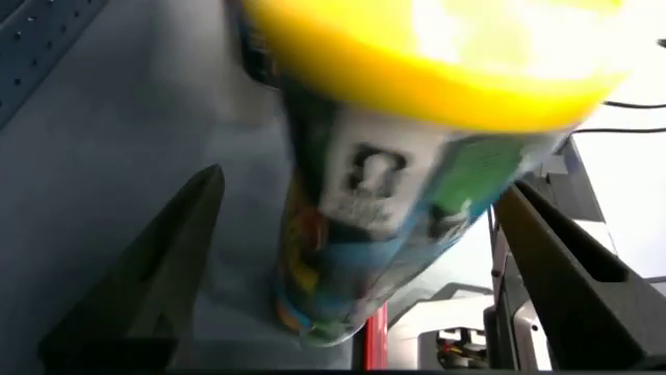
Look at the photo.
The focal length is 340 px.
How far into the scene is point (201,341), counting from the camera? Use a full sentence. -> The depth of point (201,341) is 0.196 metres.
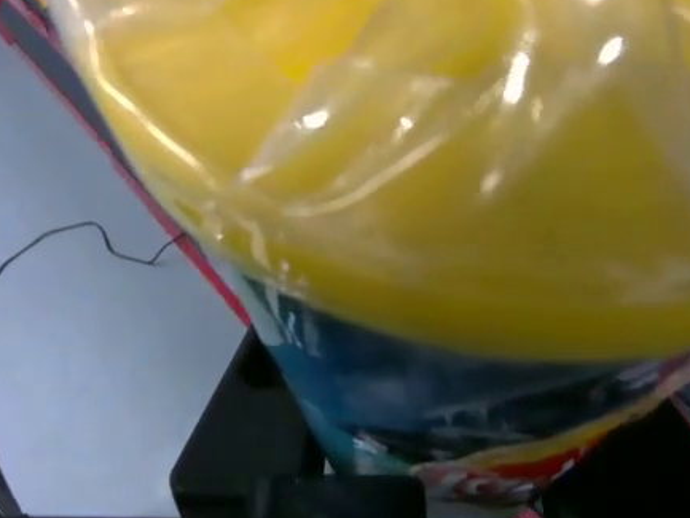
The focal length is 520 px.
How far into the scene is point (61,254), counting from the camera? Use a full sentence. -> The depth of point (61,254) is 1.486 metres.
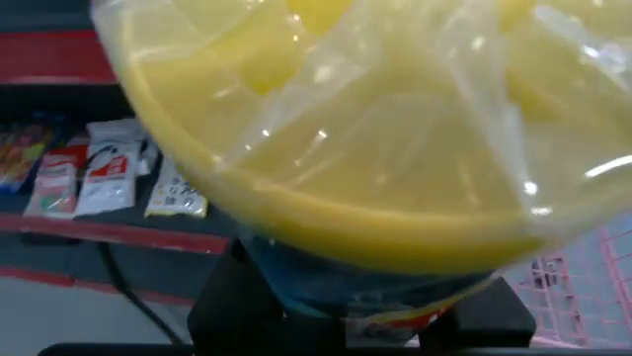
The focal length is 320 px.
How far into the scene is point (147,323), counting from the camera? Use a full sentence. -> The depth of point (147,323) is 1.026 metres.
